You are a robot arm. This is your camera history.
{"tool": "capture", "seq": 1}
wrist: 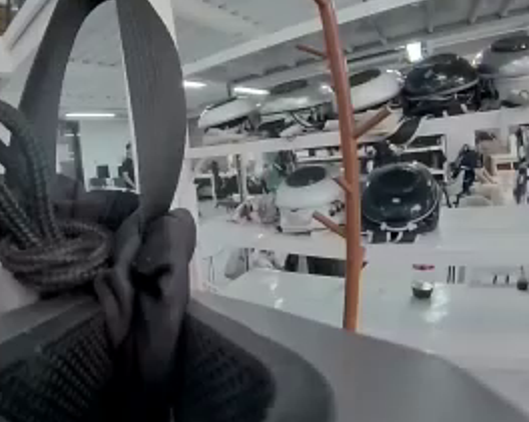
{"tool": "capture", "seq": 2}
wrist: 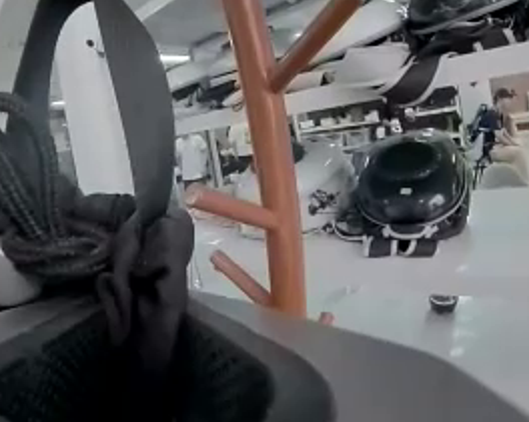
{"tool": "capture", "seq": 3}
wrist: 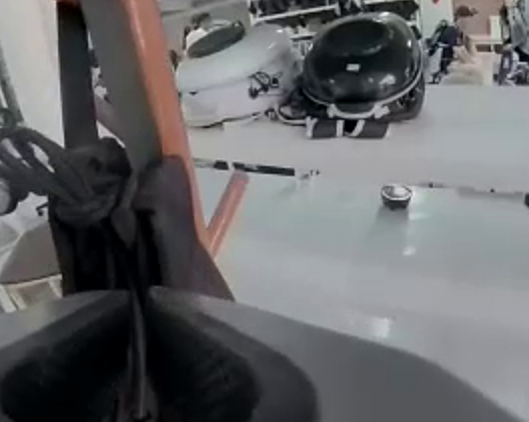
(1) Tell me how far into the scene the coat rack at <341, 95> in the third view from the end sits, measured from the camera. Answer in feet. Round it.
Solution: 2
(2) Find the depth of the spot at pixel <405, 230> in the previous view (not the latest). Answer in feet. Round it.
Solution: 3
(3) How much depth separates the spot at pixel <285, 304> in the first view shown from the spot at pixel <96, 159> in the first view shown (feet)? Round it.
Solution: 8
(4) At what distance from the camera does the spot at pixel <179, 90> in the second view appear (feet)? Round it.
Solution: 4
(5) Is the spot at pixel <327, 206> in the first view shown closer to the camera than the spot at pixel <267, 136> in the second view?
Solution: No
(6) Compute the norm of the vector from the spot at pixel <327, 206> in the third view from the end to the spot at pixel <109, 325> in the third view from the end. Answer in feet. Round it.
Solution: 5
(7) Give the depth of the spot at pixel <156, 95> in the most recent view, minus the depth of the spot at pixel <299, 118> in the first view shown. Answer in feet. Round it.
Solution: -4
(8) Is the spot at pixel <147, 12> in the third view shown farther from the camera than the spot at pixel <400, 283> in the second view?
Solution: No
